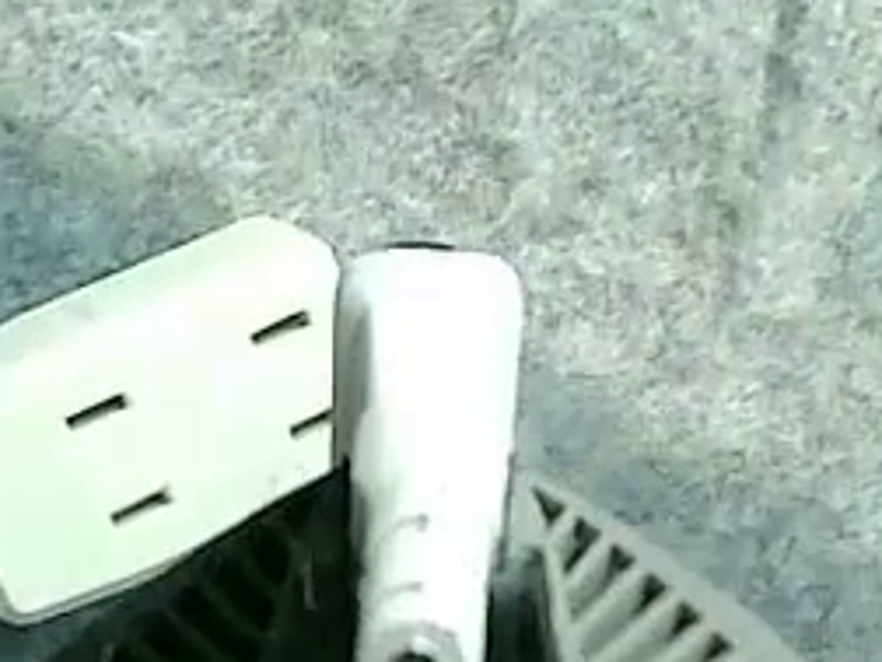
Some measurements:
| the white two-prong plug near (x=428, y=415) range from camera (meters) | 0.12 |
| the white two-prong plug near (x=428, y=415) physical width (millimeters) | 12 |
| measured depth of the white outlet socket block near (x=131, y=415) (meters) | 0.17 |
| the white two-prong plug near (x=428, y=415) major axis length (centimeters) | 3 |
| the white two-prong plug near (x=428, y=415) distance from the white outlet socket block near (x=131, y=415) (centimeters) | 6 |
